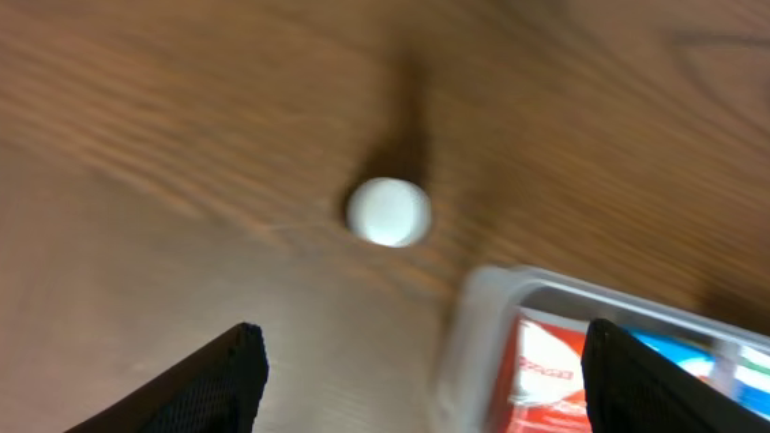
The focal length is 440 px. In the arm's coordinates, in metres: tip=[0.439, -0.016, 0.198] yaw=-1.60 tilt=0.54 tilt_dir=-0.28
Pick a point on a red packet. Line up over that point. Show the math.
Red packet: at (547, 377)
Going straight down, the gripper lands at: (366, 256)
Error right in the image ≈ 0.111 m
Error up in the image ≈ -0.072 m
Image right, in the arm's axes = (cos(yaw), sin(yaw)) = (cos(-1.60), sin(-1.60)) = (-0.029, -1.000)
Image up, in the arm's axes = (-sin(yaw), cos(yaw)) = (1.000, -0.029)
Move = error right * image right + error up * image up = 0.111 * (-0.029, -1.000) + (-0.072) * (1.000, -0.029) = (-0.075, -0.109) m
New position = tip + move = (0.439, -0.016) + (-0.075, -0.109) = (0.364, -0.125) m
Length of the move = sqrt((-0.075)^2 + (-0.109)^2) = 0.132 m
Lined up before the move (within 0.02 m)? 0.132 >= 0.02, so no
